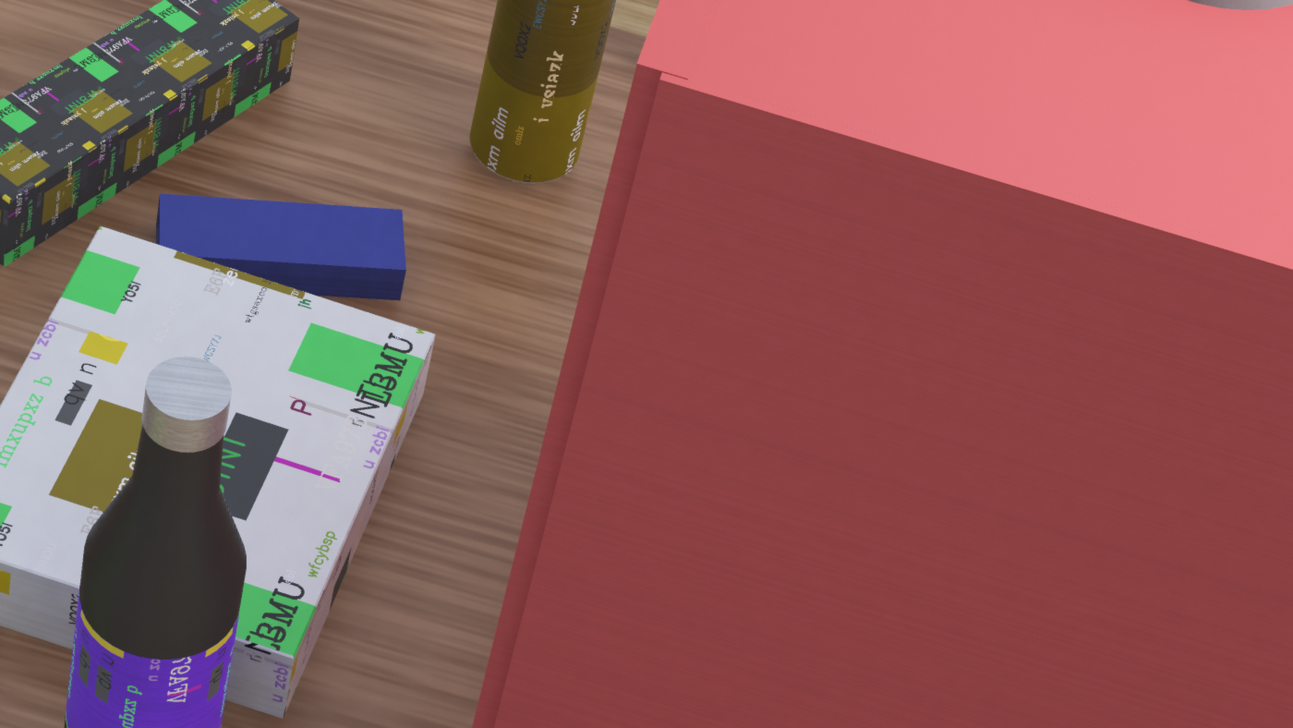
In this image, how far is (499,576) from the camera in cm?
150.9

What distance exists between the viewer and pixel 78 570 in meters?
1.417

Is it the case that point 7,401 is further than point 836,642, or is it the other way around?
point 7,401

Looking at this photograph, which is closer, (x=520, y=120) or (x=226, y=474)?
(x=226, y=474)

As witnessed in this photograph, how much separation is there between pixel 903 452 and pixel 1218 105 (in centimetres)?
15.7

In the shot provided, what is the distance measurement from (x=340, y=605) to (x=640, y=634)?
0.238 metres

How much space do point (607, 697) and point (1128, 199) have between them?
0.318 m

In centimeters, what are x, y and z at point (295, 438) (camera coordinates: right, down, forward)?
(-14.8, 3.1, 148.6)

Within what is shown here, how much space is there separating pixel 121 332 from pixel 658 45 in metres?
0.469

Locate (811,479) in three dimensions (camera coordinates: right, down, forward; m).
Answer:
(0.056, 0.040, 1.205)

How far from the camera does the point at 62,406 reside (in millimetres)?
1474

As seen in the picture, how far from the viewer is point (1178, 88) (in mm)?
1142

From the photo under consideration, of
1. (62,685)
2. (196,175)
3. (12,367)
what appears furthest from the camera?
(196,175)

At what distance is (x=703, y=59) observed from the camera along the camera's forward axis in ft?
3.635

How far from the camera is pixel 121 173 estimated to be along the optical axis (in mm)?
1614

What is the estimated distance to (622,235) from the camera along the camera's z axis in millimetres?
1147

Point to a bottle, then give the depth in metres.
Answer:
(163, 570), 1.275 metres

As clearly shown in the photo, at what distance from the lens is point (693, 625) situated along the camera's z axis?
1.271 meters

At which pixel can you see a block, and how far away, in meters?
[292, 242], 1.594 meters
